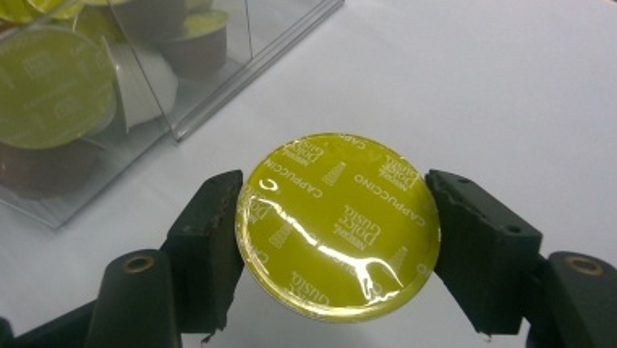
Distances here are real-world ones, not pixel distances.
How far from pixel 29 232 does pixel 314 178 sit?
0.598 feet

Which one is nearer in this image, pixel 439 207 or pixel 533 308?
pixel 533 308

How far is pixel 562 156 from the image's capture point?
0.227 meters

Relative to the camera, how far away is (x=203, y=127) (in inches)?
8.95

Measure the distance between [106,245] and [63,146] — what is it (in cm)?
5.7

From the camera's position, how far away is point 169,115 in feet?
0.688

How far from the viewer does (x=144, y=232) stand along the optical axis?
7.51 inches

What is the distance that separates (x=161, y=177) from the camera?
208 millimetres

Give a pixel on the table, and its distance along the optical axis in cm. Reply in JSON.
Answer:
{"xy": [527, 86], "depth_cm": 25.7}

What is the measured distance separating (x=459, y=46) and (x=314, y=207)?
0.245 m

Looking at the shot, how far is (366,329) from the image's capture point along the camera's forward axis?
0.563ft

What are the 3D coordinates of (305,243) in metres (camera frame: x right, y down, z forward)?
(-0.001, 0.017, 0.085)

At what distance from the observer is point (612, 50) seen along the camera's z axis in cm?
28.0

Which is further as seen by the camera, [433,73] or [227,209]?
[433,73]

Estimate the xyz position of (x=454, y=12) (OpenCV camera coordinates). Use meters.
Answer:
(0.123, -0.136, 0.297)

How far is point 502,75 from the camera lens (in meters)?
0.262

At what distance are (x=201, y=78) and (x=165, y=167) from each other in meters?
0.058

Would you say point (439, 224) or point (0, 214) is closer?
point (439, 224)
